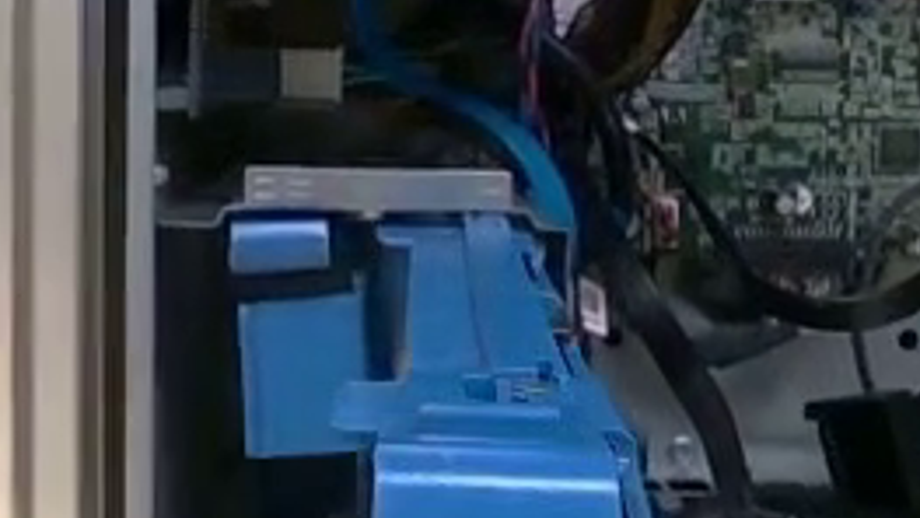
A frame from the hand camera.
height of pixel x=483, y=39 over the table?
9.8 cm
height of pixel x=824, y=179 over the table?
2.9 cm
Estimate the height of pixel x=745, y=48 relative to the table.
3.1 cm
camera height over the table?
38.8 cm
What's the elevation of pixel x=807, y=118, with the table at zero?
2.9 cm
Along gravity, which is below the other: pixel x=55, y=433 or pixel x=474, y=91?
Pixel x=55, y=433
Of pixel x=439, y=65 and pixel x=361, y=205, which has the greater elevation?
Pixel x=361, y=205
